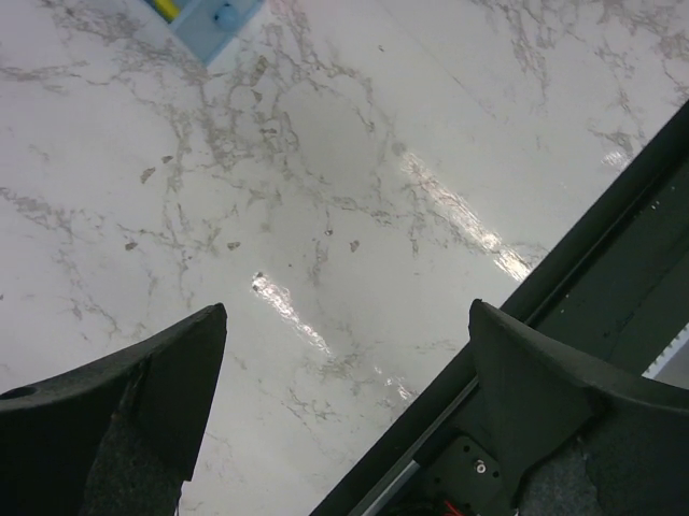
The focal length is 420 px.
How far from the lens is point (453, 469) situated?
39.1 cm

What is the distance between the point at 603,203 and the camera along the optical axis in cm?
39.3

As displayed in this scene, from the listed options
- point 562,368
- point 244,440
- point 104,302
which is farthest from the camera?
point 244,440

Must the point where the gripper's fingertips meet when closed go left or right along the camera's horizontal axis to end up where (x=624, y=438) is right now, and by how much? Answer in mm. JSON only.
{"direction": "right", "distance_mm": 44}

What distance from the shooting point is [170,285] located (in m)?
0.360

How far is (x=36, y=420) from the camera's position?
0.061 metres

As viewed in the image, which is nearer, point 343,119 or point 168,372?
point 168,372

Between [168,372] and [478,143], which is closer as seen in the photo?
[168,372]

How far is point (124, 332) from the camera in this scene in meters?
0.360

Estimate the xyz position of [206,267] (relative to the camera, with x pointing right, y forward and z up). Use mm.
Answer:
(-124, 362, -7)

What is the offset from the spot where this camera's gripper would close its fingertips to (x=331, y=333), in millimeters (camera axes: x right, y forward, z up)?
(-16, 229, -48)

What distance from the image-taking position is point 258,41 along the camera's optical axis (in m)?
0.349

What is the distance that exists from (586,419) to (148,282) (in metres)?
0.356

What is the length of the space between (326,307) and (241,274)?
0.261 feet

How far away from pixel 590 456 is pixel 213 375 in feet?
0.353

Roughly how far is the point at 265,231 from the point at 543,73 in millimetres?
285

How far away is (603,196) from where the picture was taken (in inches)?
15.43

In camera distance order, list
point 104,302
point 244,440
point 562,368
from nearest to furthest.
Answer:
1. point 562,368
2. point 104,302
3. point 244,440

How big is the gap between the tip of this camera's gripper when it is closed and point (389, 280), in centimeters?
23.2

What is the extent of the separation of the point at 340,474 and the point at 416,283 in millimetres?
192

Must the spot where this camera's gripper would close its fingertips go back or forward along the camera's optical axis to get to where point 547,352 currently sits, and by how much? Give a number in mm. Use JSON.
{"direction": "back", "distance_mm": 52}

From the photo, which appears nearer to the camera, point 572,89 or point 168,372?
point 168,372

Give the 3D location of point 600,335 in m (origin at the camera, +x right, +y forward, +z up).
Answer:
(0.238, 0.399, -0.073)

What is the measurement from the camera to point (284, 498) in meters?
0.388

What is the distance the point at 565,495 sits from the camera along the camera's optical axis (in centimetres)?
8.3

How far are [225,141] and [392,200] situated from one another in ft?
0.495

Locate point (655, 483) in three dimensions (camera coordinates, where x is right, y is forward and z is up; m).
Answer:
(0.045, 0.061, -0.033)
